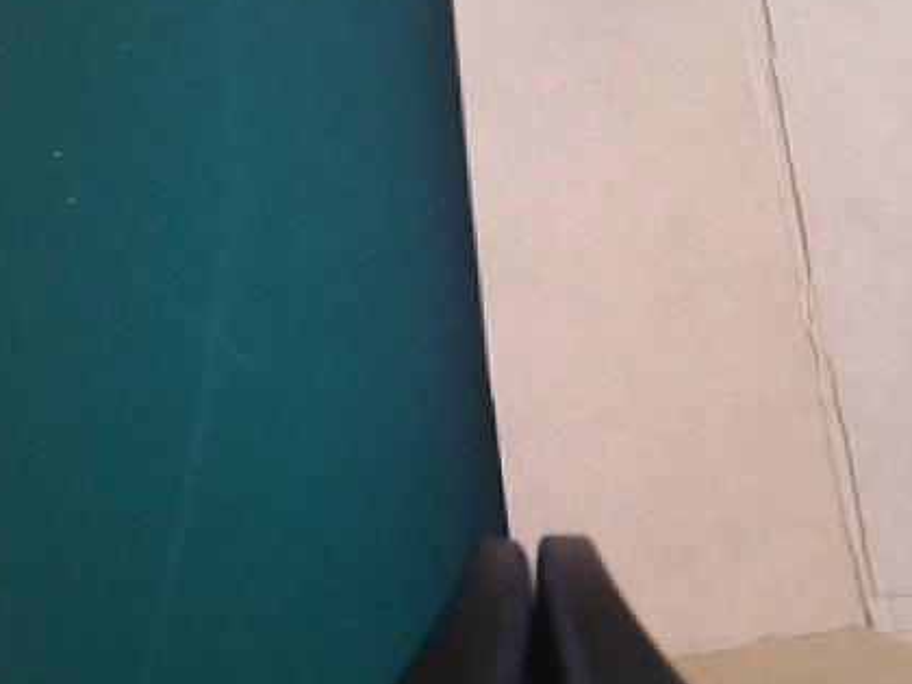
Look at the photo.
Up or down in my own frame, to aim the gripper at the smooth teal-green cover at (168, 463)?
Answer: down
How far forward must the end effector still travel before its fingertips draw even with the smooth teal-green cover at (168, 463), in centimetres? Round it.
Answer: 17 cm
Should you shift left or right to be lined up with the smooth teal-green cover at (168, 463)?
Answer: left
